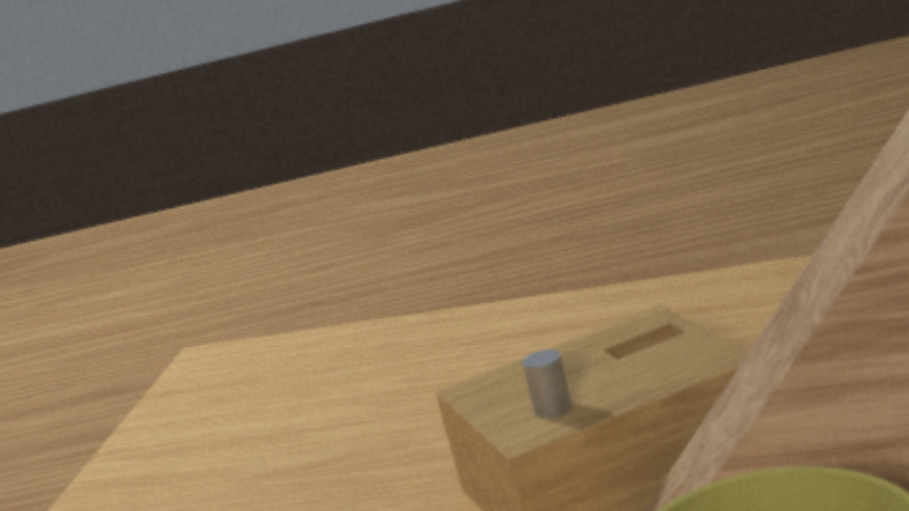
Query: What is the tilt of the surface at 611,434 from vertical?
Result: 0 degrees
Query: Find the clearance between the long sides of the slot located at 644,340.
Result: 1.2 centimetres
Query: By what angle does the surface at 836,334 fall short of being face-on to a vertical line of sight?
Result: 90 degrees
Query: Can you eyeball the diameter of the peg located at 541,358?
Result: 1.3 centimetres
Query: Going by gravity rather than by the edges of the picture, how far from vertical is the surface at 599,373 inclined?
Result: 90 degrees
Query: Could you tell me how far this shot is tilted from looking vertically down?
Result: 71 degrees
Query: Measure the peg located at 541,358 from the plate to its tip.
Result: 1.9 centimetres
